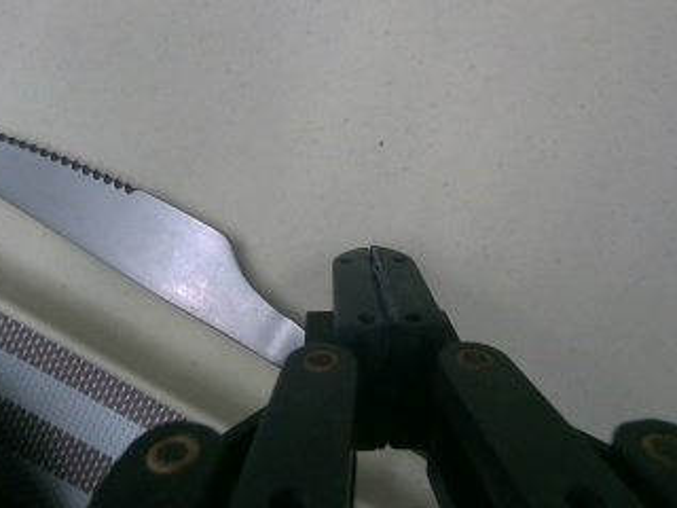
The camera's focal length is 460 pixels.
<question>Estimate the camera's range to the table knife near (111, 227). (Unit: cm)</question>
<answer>11.9 centimetres</answer>
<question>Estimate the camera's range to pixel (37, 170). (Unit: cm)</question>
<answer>12.0 centimetres</answer>
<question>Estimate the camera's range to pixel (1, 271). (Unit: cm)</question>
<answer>11.7 centimetres</answer>
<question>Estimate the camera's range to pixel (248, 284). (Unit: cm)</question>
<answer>11.6 centimetres</answer>
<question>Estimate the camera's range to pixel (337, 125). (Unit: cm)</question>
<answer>11.5 centimetres</answer>
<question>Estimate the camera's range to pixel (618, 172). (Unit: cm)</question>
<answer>11.1 centimetres</answer>
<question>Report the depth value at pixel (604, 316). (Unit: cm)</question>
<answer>11.1 centimetres</answer>
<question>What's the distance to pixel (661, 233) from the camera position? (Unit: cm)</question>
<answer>11.0 centimetres</answer>
